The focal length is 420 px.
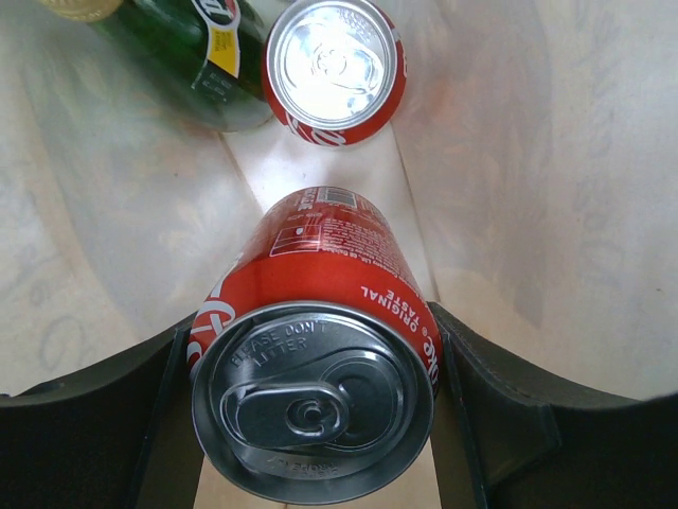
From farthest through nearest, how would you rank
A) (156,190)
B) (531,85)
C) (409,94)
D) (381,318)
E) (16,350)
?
(409,94) > (156,190) > (531,85) > (16,350) > (381,318)

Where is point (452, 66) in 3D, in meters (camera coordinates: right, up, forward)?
(0.057, 0.101, 0.216)

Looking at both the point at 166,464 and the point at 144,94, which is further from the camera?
the point at 144,94

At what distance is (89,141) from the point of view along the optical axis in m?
0.173

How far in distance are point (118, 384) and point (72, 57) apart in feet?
0.528

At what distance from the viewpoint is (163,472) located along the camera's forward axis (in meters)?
0.088

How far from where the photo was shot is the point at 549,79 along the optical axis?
156mm

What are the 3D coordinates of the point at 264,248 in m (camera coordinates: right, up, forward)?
(-0.020, 0.003, 0.103)

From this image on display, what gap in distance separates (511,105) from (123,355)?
177 mm

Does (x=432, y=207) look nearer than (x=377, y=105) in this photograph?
No

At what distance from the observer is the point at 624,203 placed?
133 mm

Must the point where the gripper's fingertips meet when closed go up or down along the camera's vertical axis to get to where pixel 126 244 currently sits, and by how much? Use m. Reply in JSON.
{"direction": "up", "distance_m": 0.025}

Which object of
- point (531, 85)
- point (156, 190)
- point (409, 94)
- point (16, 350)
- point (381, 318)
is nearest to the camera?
point (381, 318)

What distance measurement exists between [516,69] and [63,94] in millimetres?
184

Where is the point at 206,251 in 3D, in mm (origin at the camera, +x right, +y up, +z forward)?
(-77, 5, 234)

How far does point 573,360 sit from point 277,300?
0.130m

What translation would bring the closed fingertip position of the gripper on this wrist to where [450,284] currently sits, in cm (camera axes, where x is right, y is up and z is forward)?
(8.2, 0.2, 13.8)

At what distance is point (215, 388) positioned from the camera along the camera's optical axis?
8.9 centimetres

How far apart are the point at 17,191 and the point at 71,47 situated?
3.12 inches

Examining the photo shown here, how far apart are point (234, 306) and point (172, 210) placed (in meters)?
0.149

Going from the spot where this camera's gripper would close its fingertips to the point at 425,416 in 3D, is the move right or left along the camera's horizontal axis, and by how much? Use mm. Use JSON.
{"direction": "right", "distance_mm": 26}

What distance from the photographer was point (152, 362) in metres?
0.089

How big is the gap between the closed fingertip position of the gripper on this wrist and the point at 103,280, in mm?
88

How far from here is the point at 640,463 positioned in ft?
0.137

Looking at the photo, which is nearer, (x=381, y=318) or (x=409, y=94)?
(x=381, y=318)

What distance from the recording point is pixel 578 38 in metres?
0.140

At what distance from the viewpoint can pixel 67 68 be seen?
167 mm
